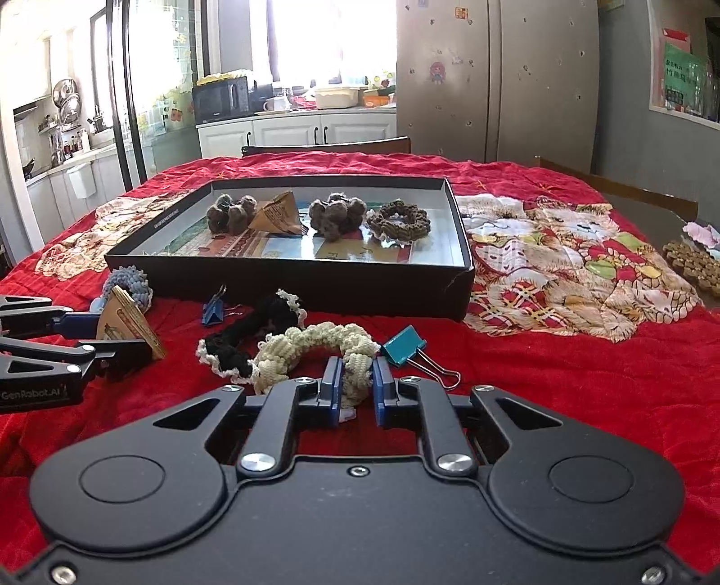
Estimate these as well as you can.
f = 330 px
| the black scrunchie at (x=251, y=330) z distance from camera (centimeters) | 20 |
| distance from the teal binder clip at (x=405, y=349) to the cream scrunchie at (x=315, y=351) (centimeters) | 6 |
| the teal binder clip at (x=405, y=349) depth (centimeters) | 20 |
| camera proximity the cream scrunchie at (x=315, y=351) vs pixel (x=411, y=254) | cream scrunchie at (x=315, y=351) |
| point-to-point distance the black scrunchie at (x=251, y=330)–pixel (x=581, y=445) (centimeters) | 19 |
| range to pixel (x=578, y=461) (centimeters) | 5 |
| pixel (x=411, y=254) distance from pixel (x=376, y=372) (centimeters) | 18 |
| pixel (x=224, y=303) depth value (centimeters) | 25 |
